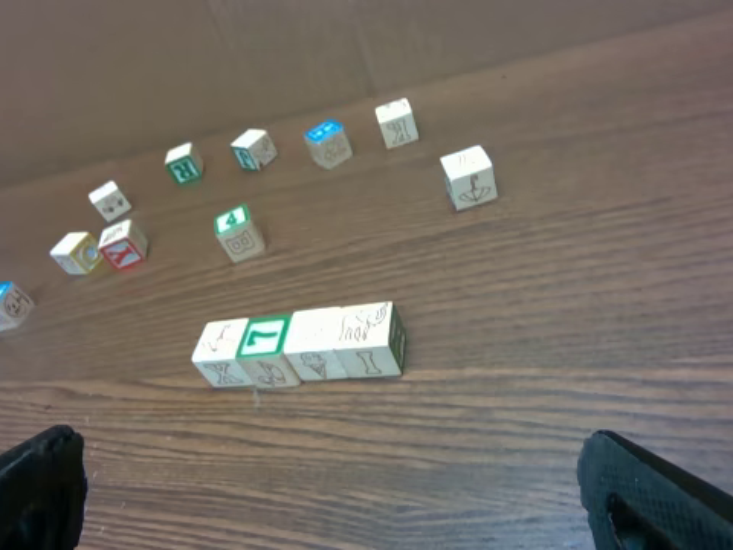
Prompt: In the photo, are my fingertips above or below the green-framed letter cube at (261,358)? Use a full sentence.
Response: In the photo, the fingertips are below the green-framed letter cube at (261,358).

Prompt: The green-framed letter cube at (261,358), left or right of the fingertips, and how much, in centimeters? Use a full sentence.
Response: Lining my fingers up with the green-framed letter cube at (261,358) takes a sideways move of 4.6 cm left.

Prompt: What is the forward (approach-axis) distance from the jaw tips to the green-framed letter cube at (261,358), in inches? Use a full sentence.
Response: Only counting the approach direction, the green-framed letter cube at (261,358) is forward of the fingertip plane by 6.1 in.

